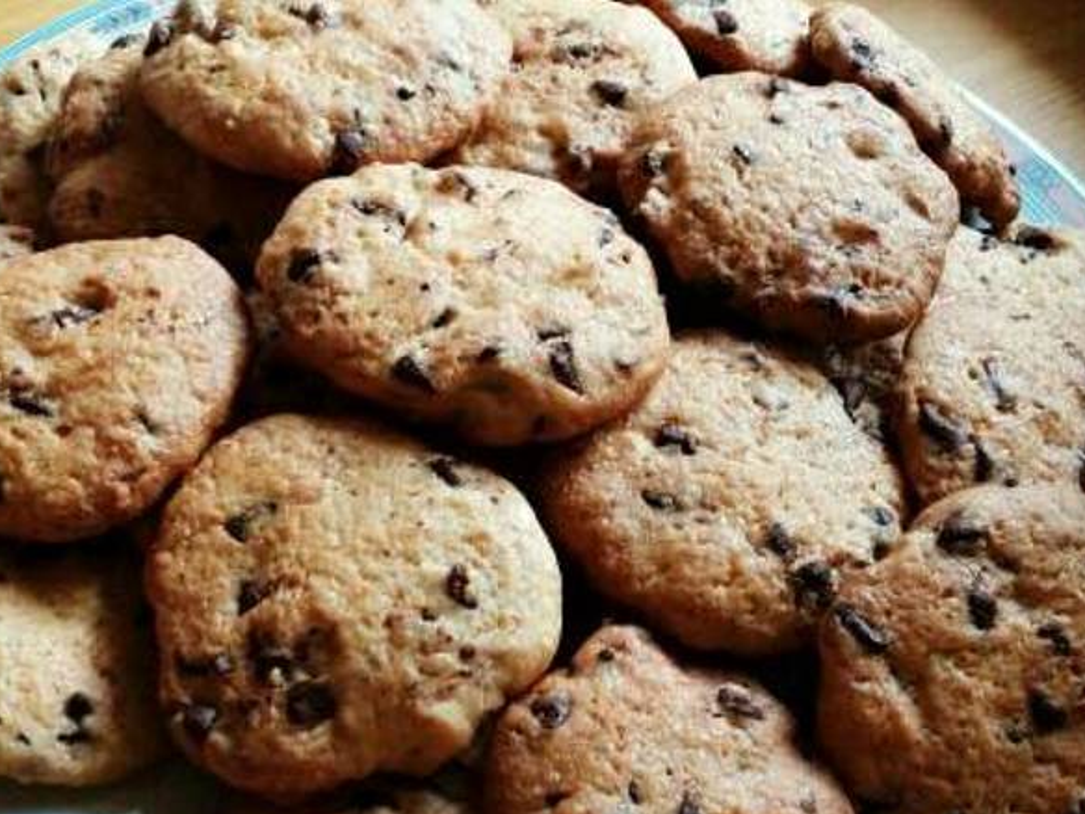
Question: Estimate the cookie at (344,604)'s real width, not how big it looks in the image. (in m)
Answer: It measures about 0.068 m.

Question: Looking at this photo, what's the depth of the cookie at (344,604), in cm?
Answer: The cookie at (344,604) sits about 39.0 cm away.

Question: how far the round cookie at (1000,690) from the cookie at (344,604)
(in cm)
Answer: About 11.1 cm, straight-line.

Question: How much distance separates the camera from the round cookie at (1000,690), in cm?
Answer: I'd estimate 39.5 cm.

